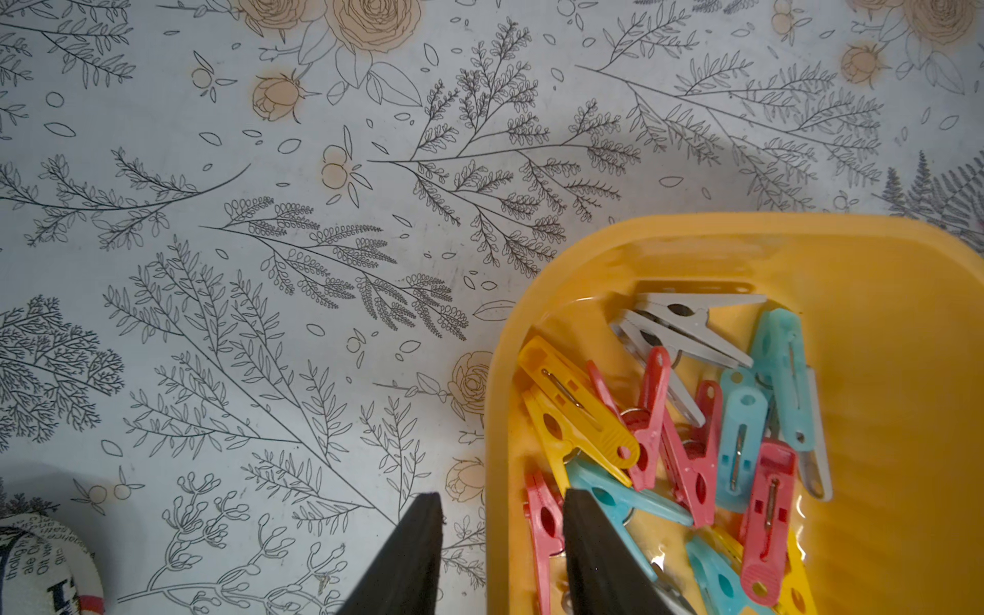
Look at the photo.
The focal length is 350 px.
how much to nudge the hand left or right for the red clothespin at 692,462
Answer: 8.0 centimeters right
how much do i slide the jaws over and up or down so they're lined up on the yellow clothespin at 794,588
Answer: 12.7 centimeters right, 7.9 centimeters down
In which lateral direction, left or right, does the teal clothespin at 616,498 sit relative to the gripper?
Answer: right
